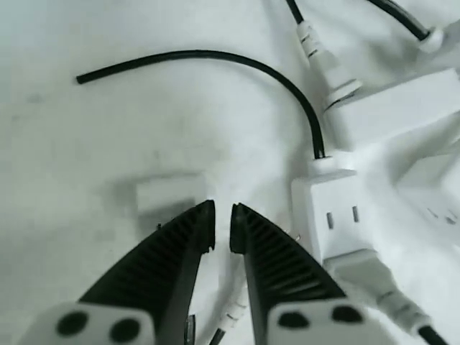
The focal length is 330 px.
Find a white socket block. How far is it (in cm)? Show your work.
Position in the image: (366, 118)
Endpoints: (387, 85), (403, 132)
Apparent size = √((403 - 387)² + (132 - 85)²) = 50 px
Actual size ≈ 1.9 cm
Distance from the camera = focal length × actual size / apparent size = 330 × 1.9 / 50 = 12.5 cm
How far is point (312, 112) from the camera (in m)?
0.149
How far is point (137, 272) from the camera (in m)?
0.092
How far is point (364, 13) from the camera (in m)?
0.160
